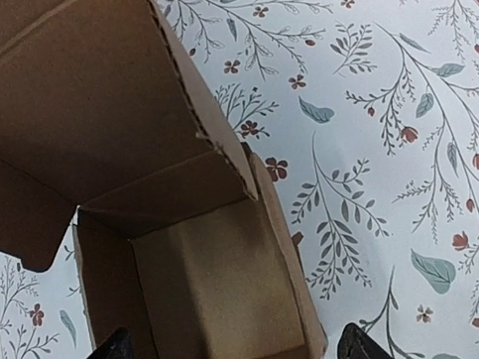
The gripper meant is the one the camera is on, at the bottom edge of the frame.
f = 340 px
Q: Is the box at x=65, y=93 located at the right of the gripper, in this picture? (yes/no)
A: no
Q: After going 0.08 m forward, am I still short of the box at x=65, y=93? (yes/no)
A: no
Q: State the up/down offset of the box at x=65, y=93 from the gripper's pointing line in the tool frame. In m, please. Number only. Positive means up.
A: +0.065
